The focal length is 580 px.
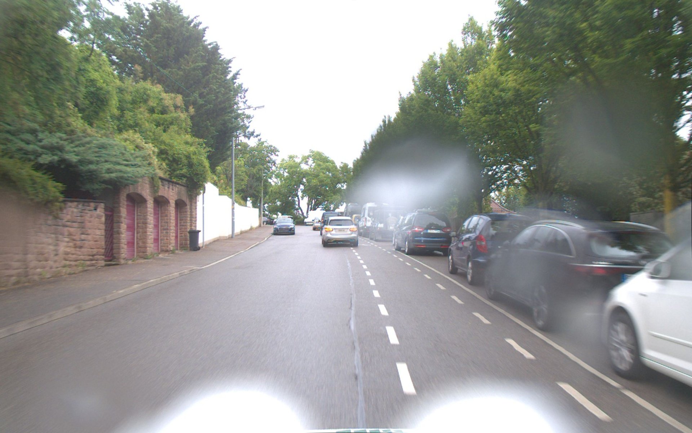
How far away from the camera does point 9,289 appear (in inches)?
463

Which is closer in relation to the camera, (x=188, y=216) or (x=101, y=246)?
(x=101, y=246)

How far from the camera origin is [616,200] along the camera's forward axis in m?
21.5

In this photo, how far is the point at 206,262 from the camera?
66.9 feet

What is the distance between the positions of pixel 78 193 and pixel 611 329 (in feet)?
55.4

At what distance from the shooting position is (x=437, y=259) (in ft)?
67.2

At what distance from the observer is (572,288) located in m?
7.30

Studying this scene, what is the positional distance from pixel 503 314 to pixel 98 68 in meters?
18.2

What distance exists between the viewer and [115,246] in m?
18.3

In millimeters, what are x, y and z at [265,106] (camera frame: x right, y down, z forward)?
(-6171, -7275, 41773)

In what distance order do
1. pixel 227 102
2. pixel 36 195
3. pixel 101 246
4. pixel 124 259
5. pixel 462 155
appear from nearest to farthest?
pixel 36 195
pixel 101 246
pixel 124 259
pixel 462 155
pixel 227 102

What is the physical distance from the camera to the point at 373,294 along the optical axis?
1133 cm

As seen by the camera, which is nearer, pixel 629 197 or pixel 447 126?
pixel 629 197

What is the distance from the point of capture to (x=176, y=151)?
85.8ft

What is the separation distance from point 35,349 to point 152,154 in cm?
1510

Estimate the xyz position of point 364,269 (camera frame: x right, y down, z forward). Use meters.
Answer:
(0.36, 1.51, 16.52)

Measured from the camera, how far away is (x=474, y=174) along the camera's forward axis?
2236 cm

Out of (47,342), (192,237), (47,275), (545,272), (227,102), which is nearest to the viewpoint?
(47,342)

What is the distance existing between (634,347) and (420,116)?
17876 mm

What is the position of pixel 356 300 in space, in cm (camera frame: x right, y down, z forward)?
(9, 153, 1068)

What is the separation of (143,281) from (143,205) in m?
8.91

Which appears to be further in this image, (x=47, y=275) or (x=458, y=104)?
(x=458, y=104)

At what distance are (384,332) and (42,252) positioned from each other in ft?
31.9
